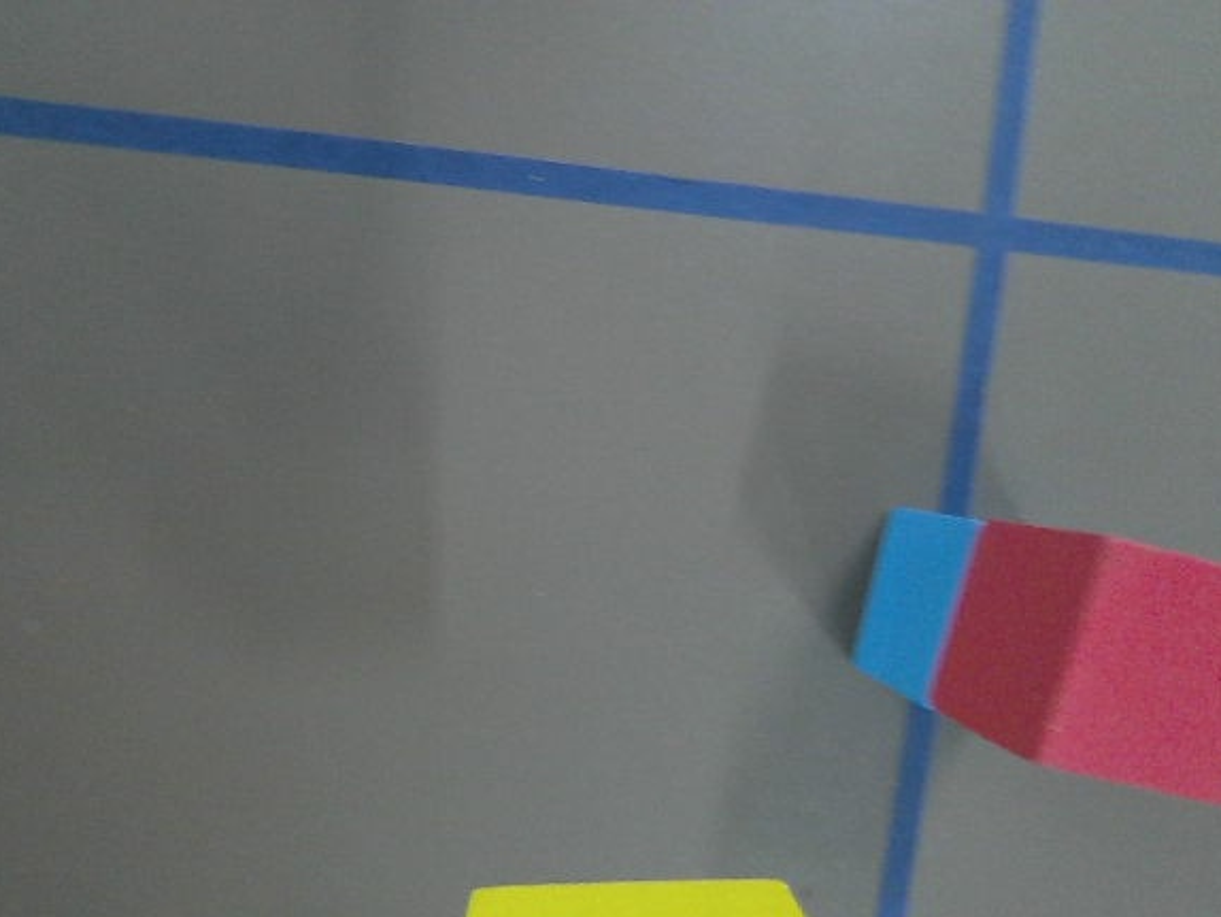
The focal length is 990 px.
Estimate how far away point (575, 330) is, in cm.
28.0
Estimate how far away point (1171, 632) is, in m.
0.21
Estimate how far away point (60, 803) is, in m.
0.27
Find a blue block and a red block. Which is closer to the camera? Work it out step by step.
Blue block: pixel (922, 607), depth: about 26.6 cm
Red block: pixel (1119, 669), depth: about 20.8 cm
Depths: 20.8 < 26.6
Answer: red block
